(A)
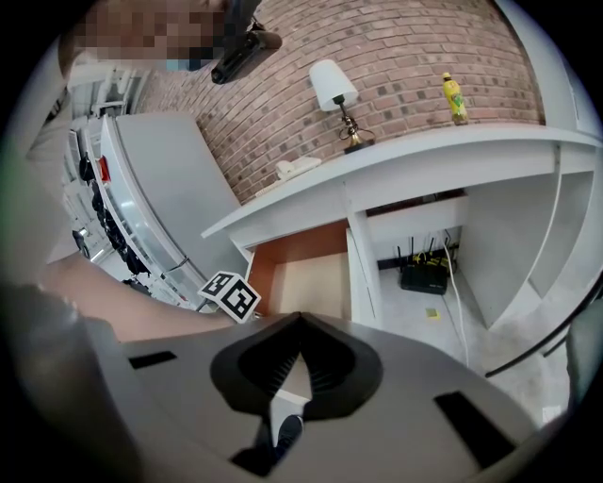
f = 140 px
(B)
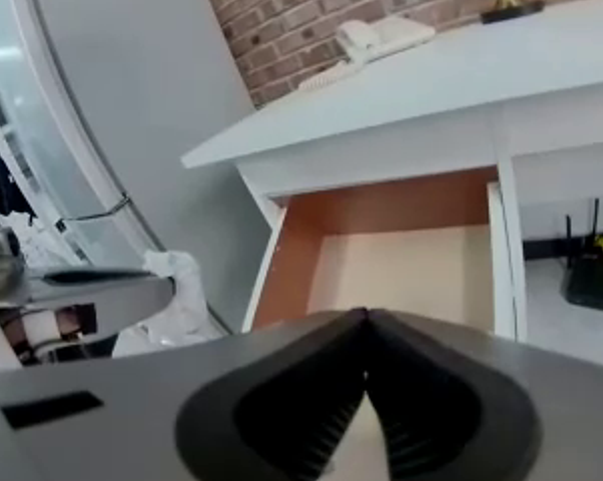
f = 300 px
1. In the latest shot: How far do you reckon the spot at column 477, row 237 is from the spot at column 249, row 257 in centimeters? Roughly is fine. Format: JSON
{"estimate_cm": 69}
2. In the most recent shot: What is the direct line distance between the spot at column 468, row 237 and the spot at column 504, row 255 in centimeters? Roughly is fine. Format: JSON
{"estimate_cm": 12}
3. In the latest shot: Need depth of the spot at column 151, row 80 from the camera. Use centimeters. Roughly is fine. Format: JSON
{"estimate_cm": 64}
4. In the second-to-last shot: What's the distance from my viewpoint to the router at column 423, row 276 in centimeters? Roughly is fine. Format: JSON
{"estimate_cm": 64}
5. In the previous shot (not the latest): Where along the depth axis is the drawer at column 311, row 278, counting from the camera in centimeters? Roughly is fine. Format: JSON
{"estimate_cm": 38}
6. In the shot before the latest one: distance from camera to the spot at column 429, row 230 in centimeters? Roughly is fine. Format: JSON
{"estimate_cm": 59}
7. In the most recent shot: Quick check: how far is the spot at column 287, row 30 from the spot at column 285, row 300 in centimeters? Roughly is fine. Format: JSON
{"estimate_cm": 74}
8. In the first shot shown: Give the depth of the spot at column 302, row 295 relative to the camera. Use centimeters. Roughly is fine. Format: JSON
{"estimate_cm": 37}
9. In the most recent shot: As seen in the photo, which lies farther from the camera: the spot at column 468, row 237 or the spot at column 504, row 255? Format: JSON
{"estimate": "spot at column 468, row 237"}
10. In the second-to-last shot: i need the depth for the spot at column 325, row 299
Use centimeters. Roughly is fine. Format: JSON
{"estimate_cm": 33}
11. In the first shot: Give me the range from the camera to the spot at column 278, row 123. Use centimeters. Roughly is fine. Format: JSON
{"estimate_cm": 60}
